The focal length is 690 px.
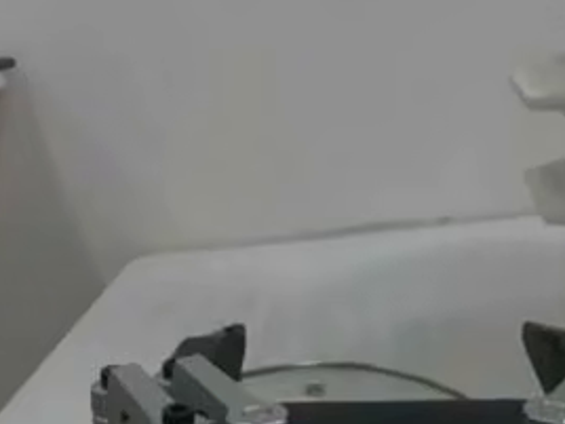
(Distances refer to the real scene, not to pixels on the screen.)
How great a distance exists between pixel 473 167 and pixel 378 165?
95 millimetres

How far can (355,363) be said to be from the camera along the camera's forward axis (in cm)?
47.4

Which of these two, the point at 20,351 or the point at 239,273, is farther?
the point at 20,351

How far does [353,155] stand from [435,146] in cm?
8.3

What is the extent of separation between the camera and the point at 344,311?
22.01 inches

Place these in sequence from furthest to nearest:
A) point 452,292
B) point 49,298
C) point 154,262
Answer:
1. point 49,298
2. point 154,262
3. point 452,292

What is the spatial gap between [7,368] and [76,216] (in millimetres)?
211

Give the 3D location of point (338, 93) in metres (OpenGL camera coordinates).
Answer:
(0.056, 0.116, -0.674)

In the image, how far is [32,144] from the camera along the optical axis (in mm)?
741

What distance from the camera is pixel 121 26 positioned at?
0.686 m

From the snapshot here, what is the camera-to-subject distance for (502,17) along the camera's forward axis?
24.62 inches

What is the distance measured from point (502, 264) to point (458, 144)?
0.463 ft

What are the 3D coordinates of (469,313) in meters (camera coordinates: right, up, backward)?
(0.144, -0.077, -0.524)

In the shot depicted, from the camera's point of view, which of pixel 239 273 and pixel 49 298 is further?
pixel 49 298

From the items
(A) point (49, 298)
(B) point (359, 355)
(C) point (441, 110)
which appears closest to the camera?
(B) point (359, 355)

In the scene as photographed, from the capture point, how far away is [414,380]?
44.3 centimetres

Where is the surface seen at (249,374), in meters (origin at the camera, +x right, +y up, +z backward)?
(-0.021, -0.110, -0.485)

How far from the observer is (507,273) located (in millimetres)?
575

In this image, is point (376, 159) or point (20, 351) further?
point (20, 351)

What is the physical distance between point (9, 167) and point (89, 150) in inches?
3.56

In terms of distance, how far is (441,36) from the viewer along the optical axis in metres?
0.640

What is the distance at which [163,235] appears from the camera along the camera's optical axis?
29.62 inches

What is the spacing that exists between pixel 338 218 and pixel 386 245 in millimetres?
69
